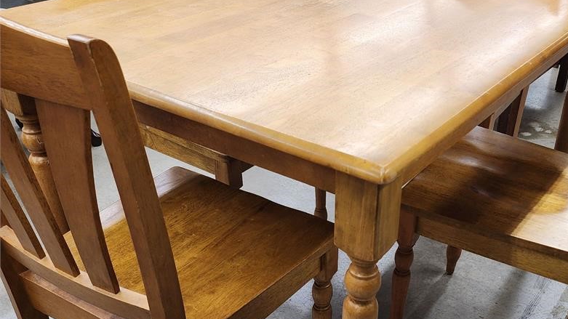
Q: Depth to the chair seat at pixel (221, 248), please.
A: 1.567 m
